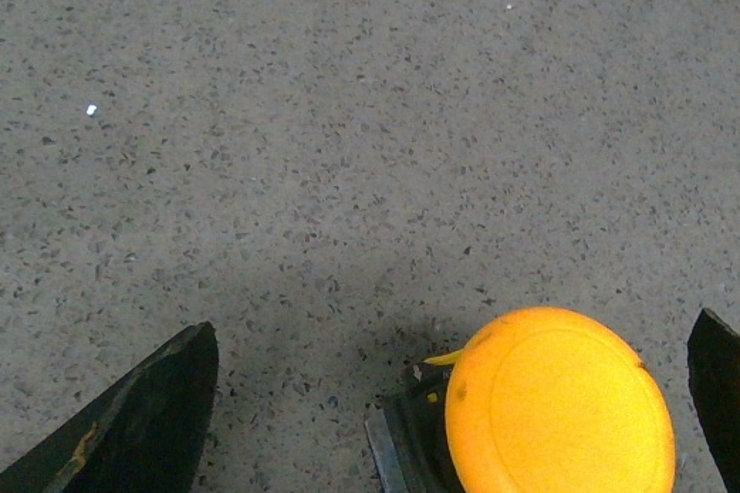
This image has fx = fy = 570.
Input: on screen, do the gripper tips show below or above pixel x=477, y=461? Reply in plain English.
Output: In the image, the gripper tips are above pixel x=477, y=461.
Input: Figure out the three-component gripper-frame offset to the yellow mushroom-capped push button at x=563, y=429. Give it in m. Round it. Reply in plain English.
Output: About 0.01m to the right, 0.00m down and 0.02m back.
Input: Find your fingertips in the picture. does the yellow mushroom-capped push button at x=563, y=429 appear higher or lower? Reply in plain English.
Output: In the picture, the yellow mushroom-capped push button at x=563, y=429 appears lower than the fingertips.
